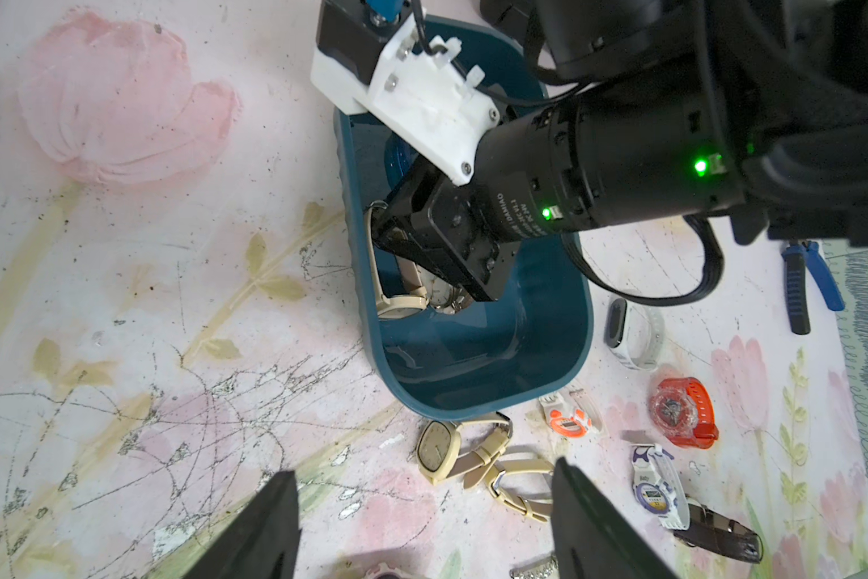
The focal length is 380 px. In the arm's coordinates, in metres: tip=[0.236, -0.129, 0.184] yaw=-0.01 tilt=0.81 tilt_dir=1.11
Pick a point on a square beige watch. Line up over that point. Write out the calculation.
Square beige watch: pixel (435, 450)
Where the gripper would land: (317, 421)
Gap right in the picture ~ 0.075 m
Gap up in the picture ~ -0.019 m
Picture right, in the arm's axes = (cos(yaw), sin(yaw)) = (cos(-0.01), sin(-0.01)) = (1.000, -0.010)
Picture up, in the arm's axes = (-sin(yaw), cos(yaw)) = (0.010, 1.000)
Move = gap right * picture right + gap up * picture up = 0.075 * (1.000, -0.010) + (-0.019) * (0.010, 1.000) = (0.075, -0.020) m
Goal = tip + move = (0.236, -0.129) + (0.075, -0.020) = (0.311, -0.149) m
Distance to move = sqrt(0.075**2 + (-0.020)**2) = 0.078 m
Lined up before moving (within 0.02 m)? 0.078 >= 0.02, so no
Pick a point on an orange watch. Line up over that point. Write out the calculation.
Orange watch: pixel (680, 413)
Where the gripper would land: (317, 421)
Gap right in the picture ~ 0.317 m
Gap up in the picture ~ -0.005 m (measured parallel to the ground, though from here the point appears above the landing spot)
Picture right, in the arm's axes = (cos(yaw), sin(yaw)) = (cos(-0.01), sin(-0.01)) = (1.000, -0.010)
Picture up, in the arm's axes = (-sin(yaw), cos(yaw)) = (0.010, 1.000)
Move = gap right * picture right + gap up * picture up = 0.317 * (1.000, -0.010) + (-0.005) * (0.010, 1.000) = (0.317, -0.008) m
Goal = tip + move = (0.236, -0.129) + (0.317, -0.008) = (0.553, -0.137) m
Distance to move = sqrt(0.317**2 + (-0.008)**2) = 0.317 m
Lined up before moving (within 0.02 m)? 0.317 >= 0.02, so no
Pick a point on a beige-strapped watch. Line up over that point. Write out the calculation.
Beige-strapped watch: pixel (399, 304)
Where the gripper would land: (317, 421)
Gap right in the picture ~ 0.041 m
Gap up in the picture ~ 0.068 m
Picture right, in the arm's axes = (cos(yaw), sin(yaw)) = (cos(-0.01), sin(-0.01)) = (1.000, -0.010)
Picture up, in the arm's axes = (-sin(yaw), cos(yaw)) = (0.010, 1.000)
Move = gap right * picture right + gap up * picture up = 0.041 * (1.000, -0.010) + 0.068 * (0.010, 1.000) = (0.042, 0.068) m
Goal = tip + move = (0.236, -0.129) + (0.042, 0.068) = (0.278, -0.061) m
Distance to move = sqrt(0.042**2 + 0.068**2) = 0.080 m
Lined up before moving (within 0.02 m)? 0.080 >= 0.02, so no
